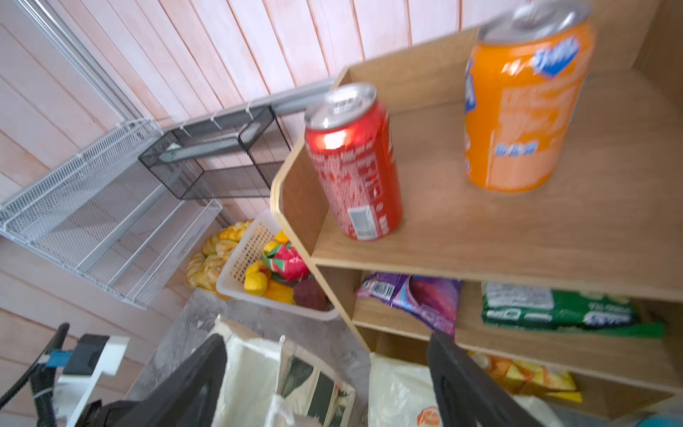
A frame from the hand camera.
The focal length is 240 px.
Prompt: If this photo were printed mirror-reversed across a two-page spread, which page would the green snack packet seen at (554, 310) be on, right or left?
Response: left

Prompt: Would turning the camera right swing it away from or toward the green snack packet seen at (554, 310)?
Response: toward

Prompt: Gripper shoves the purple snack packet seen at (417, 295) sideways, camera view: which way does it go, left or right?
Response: right

